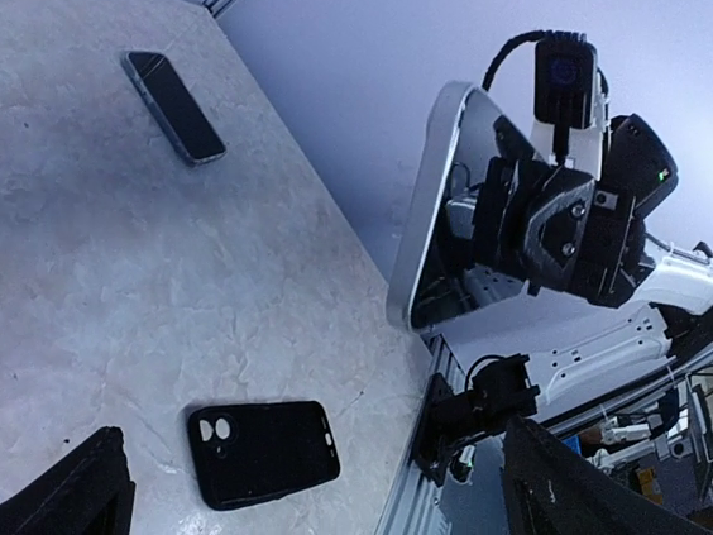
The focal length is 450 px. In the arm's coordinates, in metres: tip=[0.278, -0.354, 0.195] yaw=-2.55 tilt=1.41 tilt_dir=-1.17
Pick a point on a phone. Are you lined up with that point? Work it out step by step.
Phone: at (177, 114)
Where the gripper would land if lowered vertically: (47, 512)
Gap right in the image ≈ -0.022 m (as if seen from straight overhead; perspective puts the point's pixel right of the landing spot)
Gap up in the image ≈ 0.385 m
Image right, in the arm's axes = (cos(yaw), sin(yaw)) = (cos(-2.55), sin(-2.55)) = (-0.830, -0.558)
Image up, in the arm's axes = (-sin(yaw), cos(yaw)) = (0.558, -0.830)
Move = gap right × image right + gap up × image up = -0.022 × (-0.830, -0.558) + 0.385 × (0.558, -0.830) = (0.233, -0.307) m
Target = tip + move = (0.278, -0.354) + (0.233, -0.307) = (0.511, -0.661) m
Distance to move = √(0.233² + (-0.307)²) = 0.385 m
Lined up (within 0.02 m)? 0.385 ≥ 0.02, so no
